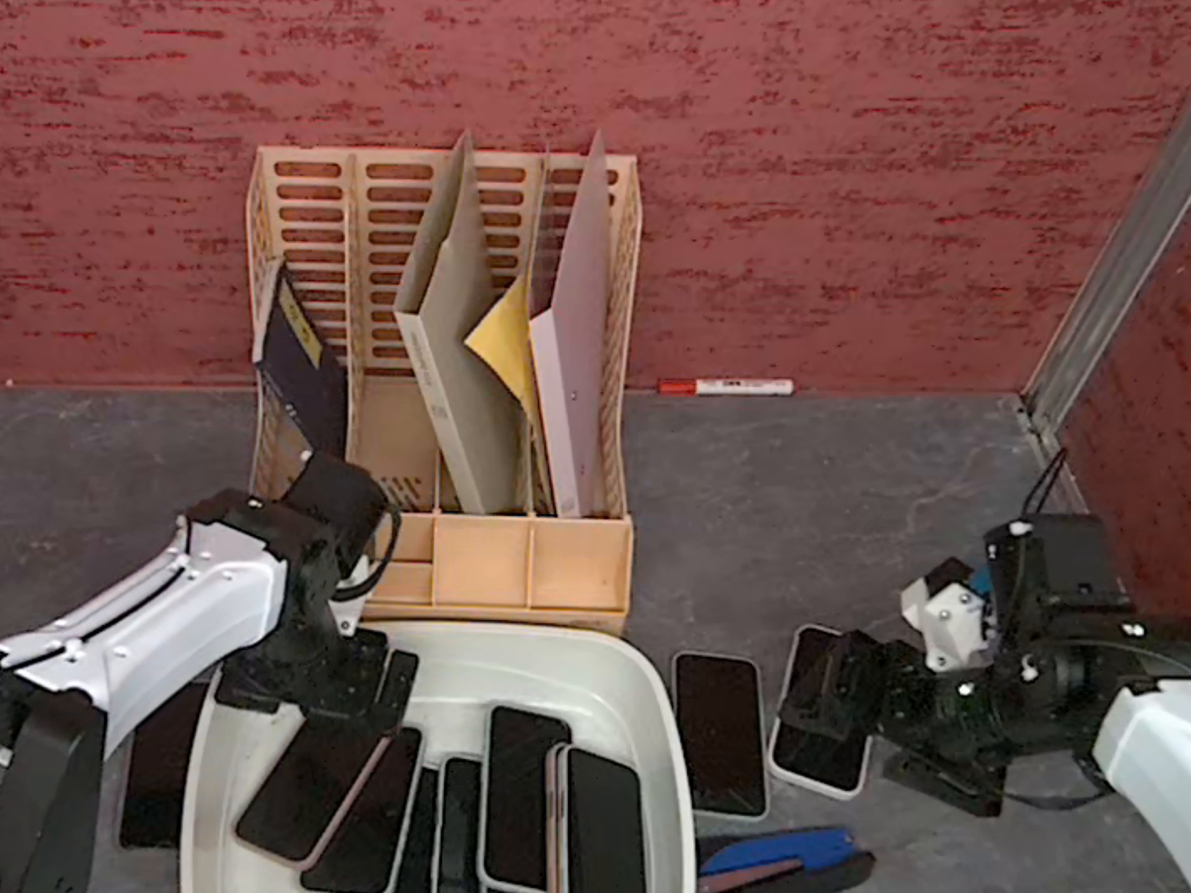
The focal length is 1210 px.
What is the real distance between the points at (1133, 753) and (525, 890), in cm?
43.9
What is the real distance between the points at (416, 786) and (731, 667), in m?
0.30
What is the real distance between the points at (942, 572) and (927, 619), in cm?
3.3
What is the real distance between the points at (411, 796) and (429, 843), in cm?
3.9
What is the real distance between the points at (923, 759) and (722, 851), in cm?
20.5
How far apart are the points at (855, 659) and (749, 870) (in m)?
0.22
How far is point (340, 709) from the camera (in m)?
0.84
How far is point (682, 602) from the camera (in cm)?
108.3
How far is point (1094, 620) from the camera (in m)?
0.60
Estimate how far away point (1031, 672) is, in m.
0.61
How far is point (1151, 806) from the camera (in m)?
0.55
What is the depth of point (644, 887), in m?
0.90
